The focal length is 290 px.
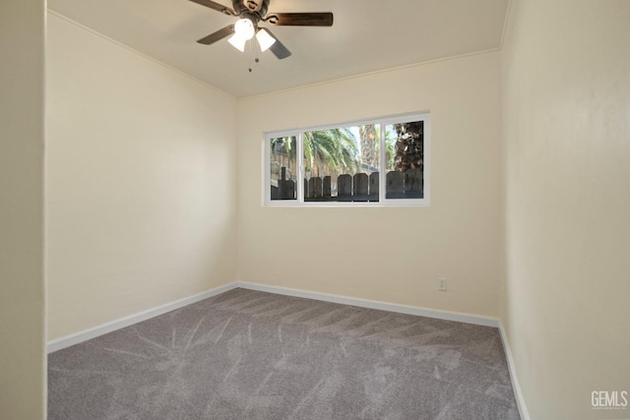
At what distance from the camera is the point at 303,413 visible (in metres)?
1.58

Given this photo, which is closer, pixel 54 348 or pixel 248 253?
pixel 54 348

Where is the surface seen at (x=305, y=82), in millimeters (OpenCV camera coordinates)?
(-113, -1549, 3479)

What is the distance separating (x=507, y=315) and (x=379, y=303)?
126 centimetres

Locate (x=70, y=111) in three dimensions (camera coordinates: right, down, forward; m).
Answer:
(-2.00, -0.81, 2.35)

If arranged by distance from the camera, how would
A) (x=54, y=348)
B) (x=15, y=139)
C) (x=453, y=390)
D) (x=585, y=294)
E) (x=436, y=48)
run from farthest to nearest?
(x=436, y=48)
(x=54, y=348)
(x=453, y=390)
(x=585, y=294)
(x=15, y=139)

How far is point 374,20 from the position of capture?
7.55ft

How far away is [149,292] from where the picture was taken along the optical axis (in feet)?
9.71

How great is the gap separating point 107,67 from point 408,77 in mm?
2898

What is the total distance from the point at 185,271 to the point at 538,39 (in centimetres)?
356

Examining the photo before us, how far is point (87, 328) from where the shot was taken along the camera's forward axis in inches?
97.2

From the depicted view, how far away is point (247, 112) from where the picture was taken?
158 inches

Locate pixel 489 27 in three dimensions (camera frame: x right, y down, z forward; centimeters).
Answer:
(144, -151, 237)

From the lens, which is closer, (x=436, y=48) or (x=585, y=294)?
(x=585, y=294)

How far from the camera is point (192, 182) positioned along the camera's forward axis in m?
3.43

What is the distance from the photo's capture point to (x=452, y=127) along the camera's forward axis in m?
2.87

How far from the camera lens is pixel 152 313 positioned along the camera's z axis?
2.96 m

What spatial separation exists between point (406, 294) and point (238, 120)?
3.17m

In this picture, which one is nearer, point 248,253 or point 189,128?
point 189,128

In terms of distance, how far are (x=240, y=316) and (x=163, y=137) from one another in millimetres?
2082

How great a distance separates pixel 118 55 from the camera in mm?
2674

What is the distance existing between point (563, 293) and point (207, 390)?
190 cm

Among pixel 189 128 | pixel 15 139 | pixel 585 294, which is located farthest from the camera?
pixel 189 128
